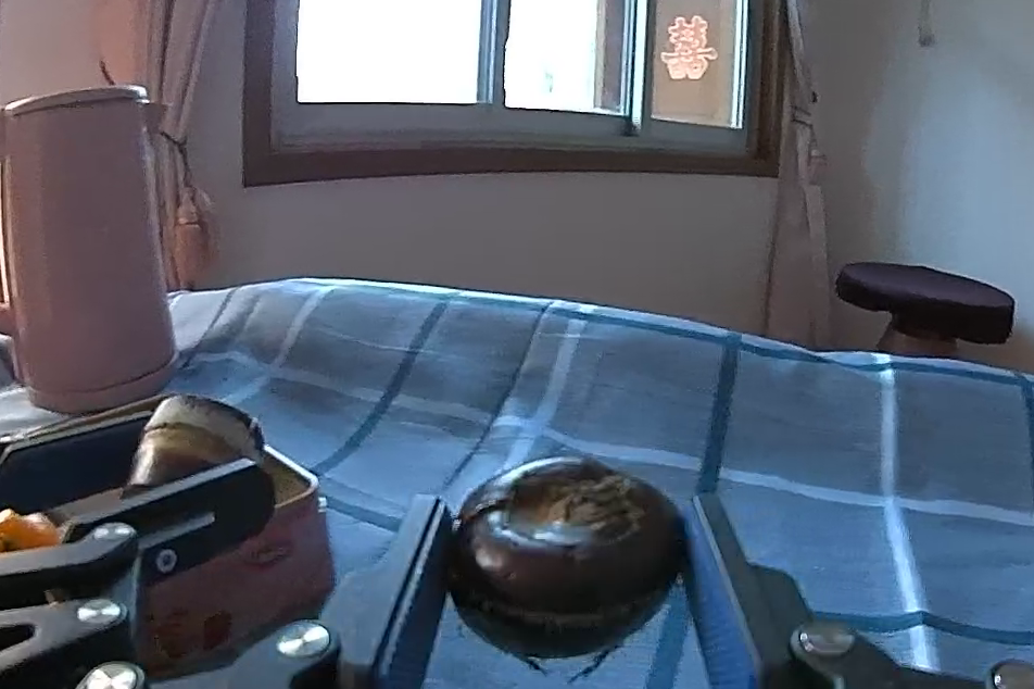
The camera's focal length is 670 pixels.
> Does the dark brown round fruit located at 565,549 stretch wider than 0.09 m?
no
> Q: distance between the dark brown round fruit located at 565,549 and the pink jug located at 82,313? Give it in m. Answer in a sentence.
The segment joining the dark brown round fruit located at 565,549 and the pink jug located at 82,313 has a length of 0.444 m.
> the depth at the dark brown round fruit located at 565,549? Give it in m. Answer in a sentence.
Measured from the camera, the dark brown round fruit located at 565,549 is 0.105 m away.
